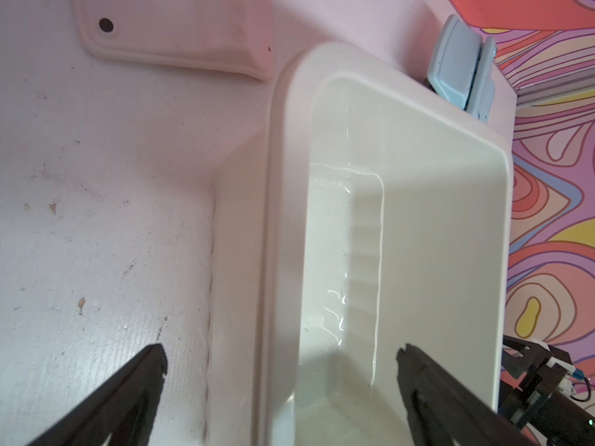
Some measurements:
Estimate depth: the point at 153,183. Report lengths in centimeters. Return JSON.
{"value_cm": 17.9}
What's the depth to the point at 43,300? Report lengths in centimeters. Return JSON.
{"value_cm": 14.6}
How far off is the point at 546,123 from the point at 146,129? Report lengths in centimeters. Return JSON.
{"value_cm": 88.4}
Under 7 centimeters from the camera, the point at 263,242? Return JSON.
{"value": false}
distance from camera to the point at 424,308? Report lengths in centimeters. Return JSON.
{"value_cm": 23.8}
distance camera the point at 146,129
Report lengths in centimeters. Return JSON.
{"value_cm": 17.4}
